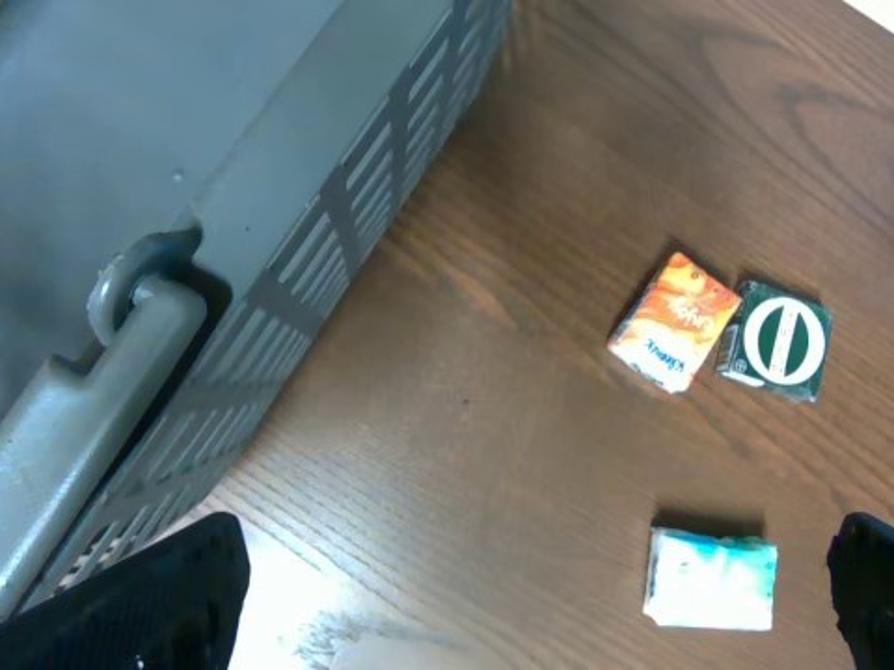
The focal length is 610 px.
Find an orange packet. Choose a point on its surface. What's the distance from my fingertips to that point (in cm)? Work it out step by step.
Where the fingertips would meet: pixel (527, 550), depth ≈ 9.5 cm
Orange packet: pixel (667, 334), depth ≈ 36.9 cm
Ahead = object depth - fingertip depth = 36.9 - 9.5 = 27.4 cm
Right of the fingertips ≈ 8.2 cm
Down from the fingertips ≈ -3.5 cm
Total distance = √(ahead² + right² + down²) = √(27.4² + 8.2² + (-3.5)²) = 28.8 cm
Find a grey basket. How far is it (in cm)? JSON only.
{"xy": [21, 542], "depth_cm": 14.0}
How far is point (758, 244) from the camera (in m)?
0.42
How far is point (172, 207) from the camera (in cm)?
35.8
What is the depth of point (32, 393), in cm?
14.1
